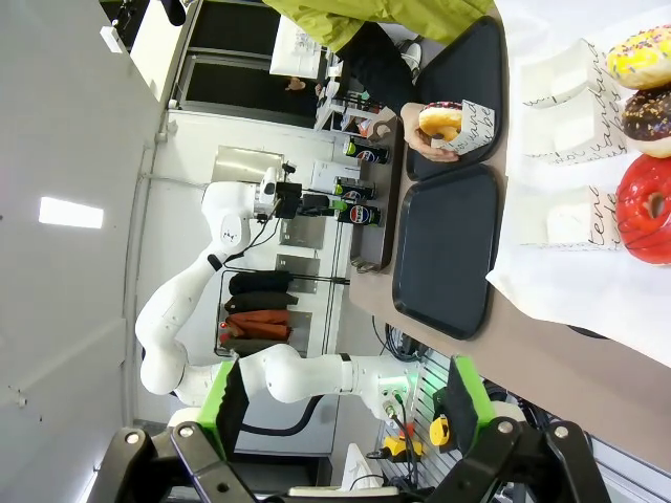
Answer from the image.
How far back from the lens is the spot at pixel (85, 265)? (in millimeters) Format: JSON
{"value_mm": 2352}
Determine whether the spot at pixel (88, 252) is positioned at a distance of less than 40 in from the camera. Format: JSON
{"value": false}
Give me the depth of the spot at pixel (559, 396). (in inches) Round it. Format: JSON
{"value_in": 13}
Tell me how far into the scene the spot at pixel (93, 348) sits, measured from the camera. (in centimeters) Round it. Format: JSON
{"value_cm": 254}
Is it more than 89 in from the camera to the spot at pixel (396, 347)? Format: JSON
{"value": false}
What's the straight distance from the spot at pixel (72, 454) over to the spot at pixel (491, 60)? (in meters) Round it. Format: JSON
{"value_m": 3.26}
